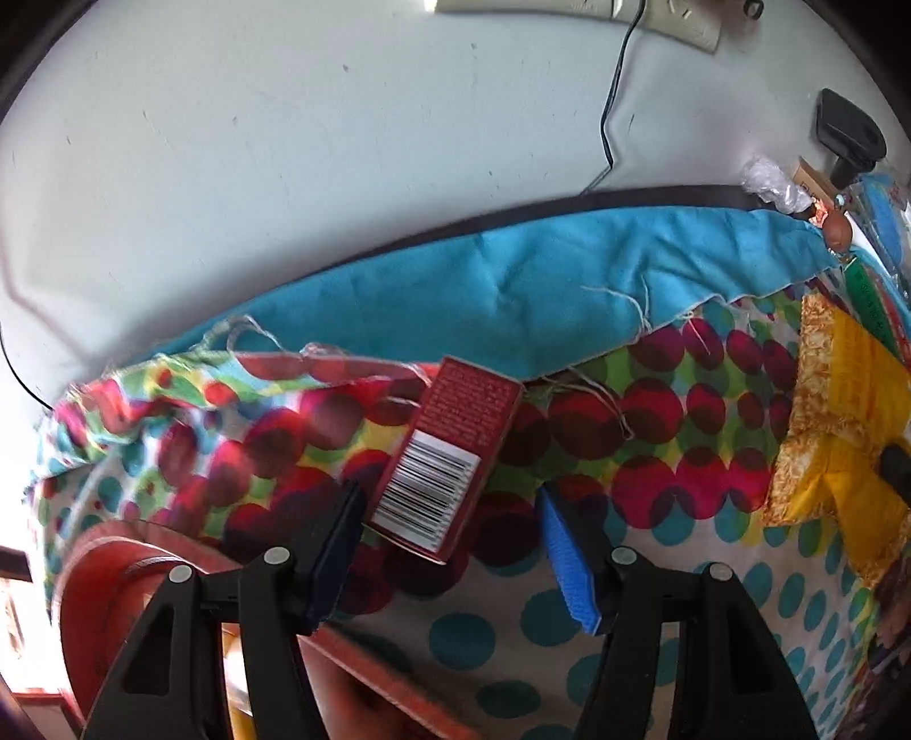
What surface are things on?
A colourful polka-dot cloth
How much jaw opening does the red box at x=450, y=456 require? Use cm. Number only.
2.8
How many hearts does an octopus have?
Three
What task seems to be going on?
The gripper seems to be picking up or placing a small box.
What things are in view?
Red box with barcode, reddish container, yellow cloth-like item, dotted cloth, power strip, black cable, gripper jaws
